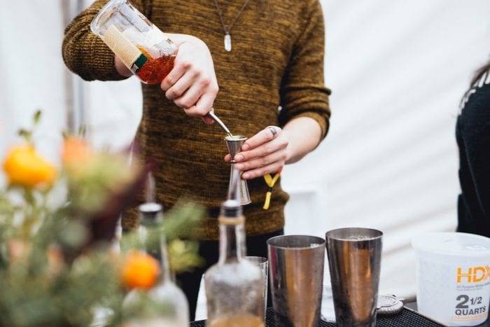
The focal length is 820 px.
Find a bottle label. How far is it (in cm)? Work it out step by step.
Location: (124, 49)
Edges: (107, 29), (141, 67)
Size in pixels = sqrt((141 - 107)**2 + (67 - 29)**2) = 51 px
Actual size ~ 7.8 cm
Distance from the camera = focal length * actual size / size in pixels = 820 * 7.8 / 51 = 125.4 cm
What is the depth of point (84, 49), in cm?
142.5
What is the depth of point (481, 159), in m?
1.550
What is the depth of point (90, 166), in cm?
79.2
